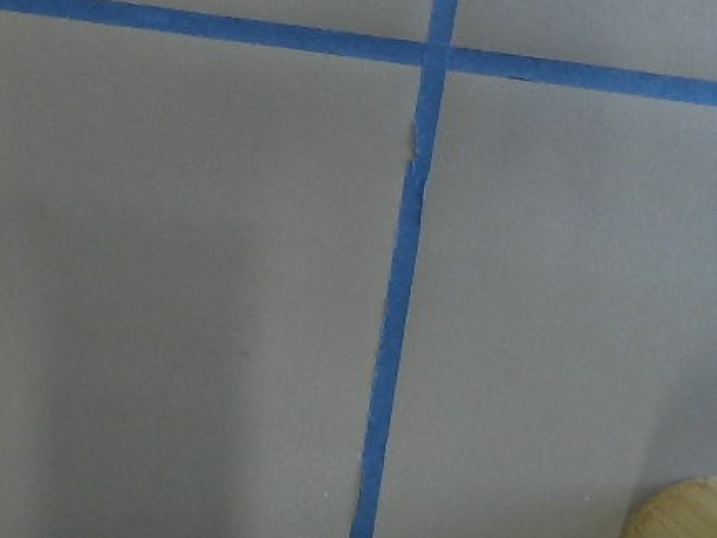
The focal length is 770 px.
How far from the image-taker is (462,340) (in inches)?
13.28

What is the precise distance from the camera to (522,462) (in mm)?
344

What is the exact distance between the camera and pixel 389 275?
33.3 cm

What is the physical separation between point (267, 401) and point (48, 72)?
17.1cm

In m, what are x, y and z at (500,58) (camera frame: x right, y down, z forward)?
(0.060, -0.089, 0.326)

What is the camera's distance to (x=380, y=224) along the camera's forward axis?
13.02 inches

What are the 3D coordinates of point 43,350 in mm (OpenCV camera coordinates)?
(-139, 36, 330)

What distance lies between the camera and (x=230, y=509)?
1.117 ft

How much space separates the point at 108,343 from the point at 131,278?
0.100 ft

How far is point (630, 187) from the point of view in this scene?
13.14 inches

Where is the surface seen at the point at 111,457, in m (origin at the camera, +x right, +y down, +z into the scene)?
(-0.110, 0.084, 0.336)

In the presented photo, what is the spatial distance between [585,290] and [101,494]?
230 mm

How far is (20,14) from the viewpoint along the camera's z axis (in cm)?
31.5

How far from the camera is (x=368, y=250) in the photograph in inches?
13.05

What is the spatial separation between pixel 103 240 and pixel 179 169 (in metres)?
0.046

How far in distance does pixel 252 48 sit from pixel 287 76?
19 mm

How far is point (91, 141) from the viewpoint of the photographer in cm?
32.2

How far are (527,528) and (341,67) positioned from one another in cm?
21.7
